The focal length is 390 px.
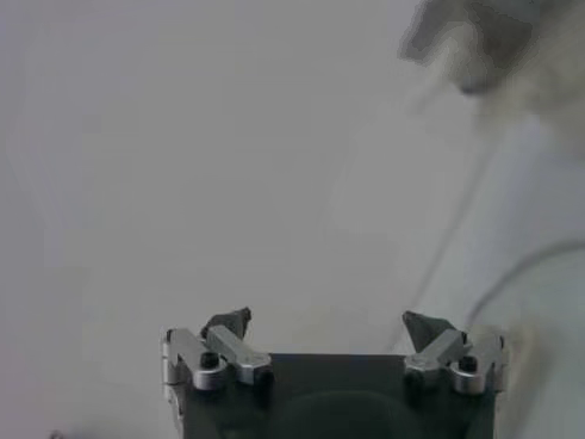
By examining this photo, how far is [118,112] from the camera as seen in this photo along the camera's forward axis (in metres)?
0.67

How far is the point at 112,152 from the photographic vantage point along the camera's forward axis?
66.8cm

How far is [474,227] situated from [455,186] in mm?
119

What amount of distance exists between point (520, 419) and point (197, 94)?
0.61 metres

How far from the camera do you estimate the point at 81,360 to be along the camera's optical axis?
0.68m

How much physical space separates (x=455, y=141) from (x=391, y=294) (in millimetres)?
273

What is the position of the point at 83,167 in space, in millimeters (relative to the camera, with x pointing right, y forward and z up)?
(-349, 673, 87)

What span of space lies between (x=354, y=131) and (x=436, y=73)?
35.2 cm

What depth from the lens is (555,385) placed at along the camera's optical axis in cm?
29.1

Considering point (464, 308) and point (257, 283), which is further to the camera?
point (257, 283)

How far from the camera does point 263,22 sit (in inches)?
25.31

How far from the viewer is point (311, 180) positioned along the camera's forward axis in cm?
64.7

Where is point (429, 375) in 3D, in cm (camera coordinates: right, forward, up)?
(5.4, 15.1, -6.1)

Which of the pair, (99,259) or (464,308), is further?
(99,259)

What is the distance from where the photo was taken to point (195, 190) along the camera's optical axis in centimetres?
66.0

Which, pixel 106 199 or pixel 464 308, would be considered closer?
pixel 464 308

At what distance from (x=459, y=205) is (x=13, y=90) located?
75.1 centimetres

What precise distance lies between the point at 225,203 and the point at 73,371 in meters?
0.39

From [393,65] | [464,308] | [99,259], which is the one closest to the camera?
[464,308]

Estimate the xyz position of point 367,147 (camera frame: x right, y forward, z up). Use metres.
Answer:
(0.124, 0.639, 0.118)

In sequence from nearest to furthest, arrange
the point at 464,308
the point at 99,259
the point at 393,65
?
the point at 464,308
the point at 393,65
the point at 99,259

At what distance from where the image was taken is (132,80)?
2.171 ft

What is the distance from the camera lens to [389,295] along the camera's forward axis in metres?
0.65
